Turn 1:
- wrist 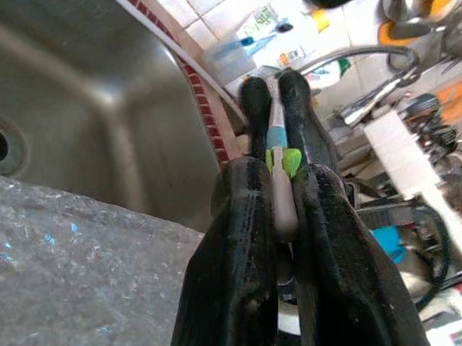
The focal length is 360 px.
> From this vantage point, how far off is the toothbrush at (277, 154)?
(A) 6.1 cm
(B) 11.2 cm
(B) 11.2 cm
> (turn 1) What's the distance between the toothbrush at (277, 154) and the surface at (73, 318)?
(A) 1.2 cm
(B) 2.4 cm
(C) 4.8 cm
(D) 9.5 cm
(D) 9.5 cm
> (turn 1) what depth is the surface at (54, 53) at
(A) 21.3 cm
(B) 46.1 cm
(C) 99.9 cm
(B) 46.1 cm
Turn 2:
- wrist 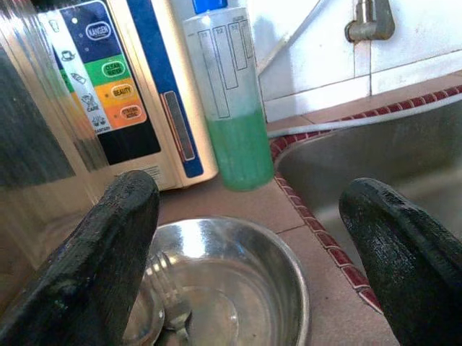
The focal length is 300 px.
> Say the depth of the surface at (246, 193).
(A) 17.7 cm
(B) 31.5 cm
(B) 31.5 cm
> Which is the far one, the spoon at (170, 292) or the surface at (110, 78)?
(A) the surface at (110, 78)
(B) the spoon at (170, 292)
(A) the surface at (110, 78)
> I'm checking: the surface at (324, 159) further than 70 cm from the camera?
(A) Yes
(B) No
(B) No
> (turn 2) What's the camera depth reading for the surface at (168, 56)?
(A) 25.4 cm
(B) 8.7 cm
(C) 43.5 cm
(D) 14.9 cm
(A) 25.4 cm
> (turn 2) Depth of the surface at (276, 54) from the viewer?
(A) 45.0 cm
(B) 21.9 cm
(A) 45.0 cm
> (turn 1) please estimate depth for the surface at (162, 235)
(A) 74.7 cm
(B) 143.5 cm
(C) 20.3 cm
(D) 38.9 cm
(C) 20.3 cm
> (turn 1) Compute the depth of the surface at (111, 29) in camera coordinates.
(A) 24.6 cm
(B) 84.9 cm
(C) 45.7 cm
(C) 45.7 cm
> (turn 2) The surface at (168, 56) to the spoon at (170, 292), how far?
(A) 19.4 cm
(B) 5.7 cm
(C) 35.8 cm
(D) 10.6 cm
(A) 19.4 cm
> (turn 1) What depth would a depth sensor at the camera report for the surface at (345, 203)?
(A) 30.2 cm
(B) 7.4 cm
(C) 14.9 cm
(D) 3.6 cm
(B) 7.4 cm
